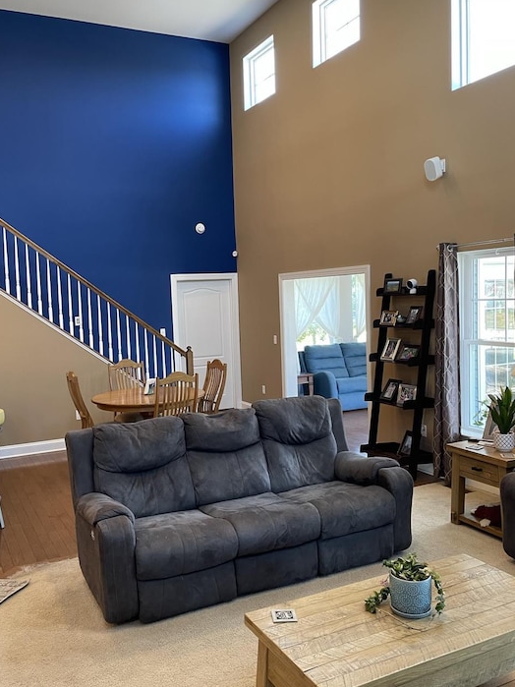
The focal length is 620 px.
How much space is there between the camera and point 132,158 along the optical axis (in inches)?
340

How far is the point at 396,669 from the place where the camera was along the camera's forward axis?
217 centimetres

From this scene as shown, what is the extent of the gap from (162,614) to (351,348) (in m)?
7.07

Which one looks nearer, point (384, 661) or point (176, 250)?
point (384, 661)

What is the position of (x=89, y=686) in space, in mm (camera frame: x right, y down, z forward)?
(-752, 1539, 2777)

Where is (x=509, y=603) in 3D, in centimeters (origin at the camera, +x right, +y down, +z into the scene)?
(104, 107, 260)

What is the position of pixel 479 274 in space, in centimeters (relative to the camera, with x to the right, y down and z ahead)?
(197, -61, 557)

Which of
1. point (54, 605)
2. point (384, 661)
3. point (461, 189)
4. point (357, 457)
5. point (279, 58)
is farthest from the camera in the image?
point (279, 58)

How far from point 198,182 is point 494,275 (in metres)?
5.05

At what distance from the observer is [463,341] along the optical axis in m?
5.70

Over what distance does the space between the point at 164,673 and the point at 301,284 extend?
800cm

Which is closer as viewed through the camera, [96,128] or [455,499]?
[455,499]

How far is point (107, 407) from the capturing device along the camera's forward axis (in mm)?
6020

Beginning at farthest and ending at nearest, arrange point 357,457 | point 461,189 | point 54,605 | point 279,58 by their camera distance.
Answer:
point 279,58, point 461,189, point 357,457, point 54,605

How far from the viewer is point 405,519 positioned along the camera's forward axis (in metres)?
4.07

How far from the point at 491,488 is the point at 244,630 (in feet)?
10.0

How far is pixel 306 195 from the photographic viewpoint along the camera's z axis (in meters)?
7.69

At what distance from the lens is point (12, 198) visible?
794 cm

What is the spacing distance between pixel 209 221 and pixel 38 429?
3.91m

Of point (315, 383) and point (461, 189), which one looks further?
point (315, 383)

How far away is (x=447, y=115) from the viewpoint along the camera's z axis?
559 cm

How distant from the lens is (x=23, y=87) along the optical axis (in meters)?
7.94

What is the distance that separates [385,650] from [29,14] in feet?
27.9
